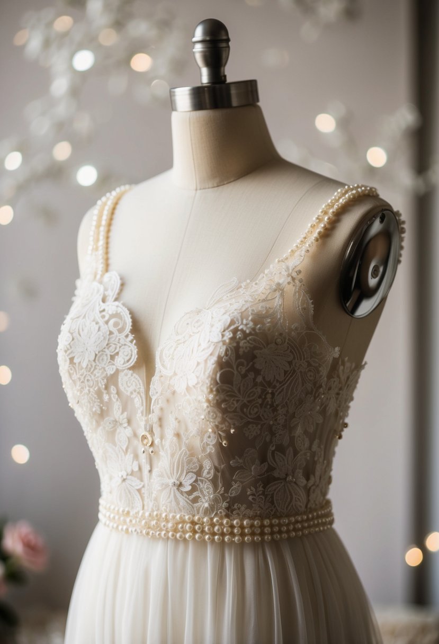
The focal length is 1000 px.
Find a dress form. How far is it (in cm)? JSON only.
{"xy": [226, 227], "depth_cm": 115.8}
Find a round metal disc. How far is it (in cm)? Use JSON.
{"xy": [369, 264], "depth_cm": 108.3}
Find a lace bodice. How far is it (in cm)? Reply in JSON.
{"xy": [209, 392], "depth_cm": 104.5}
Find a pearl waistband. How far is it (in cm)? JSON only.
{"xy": [214, 525], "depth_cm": 107.2}
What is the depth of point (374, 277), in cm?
108.8
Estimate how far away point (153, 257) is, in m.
1.185
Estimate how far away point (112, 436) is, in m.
1.141
